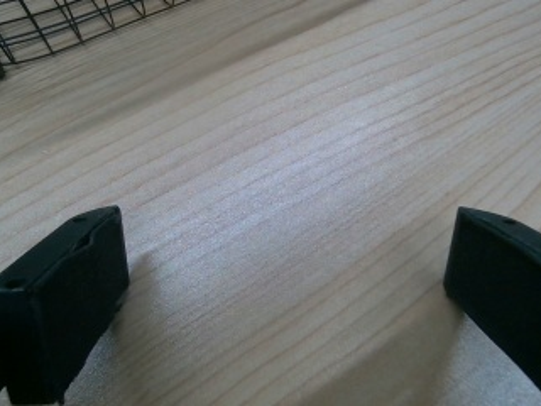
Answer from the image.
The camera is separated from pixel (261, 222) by 10.8 centimeters.
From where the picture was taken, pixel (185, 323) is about 9.4 centimeters away.
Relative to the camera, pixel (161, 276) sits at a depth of 9.9 centimeters.
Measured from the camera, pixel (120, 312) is 9.4 centimeters away.
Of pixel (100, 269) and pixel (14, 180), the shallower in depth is pixel (100, 269).
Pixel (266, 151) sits 12.0 centimeters from the camera.
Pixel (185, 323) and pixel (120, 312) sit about 1.7 centimeters from each other.
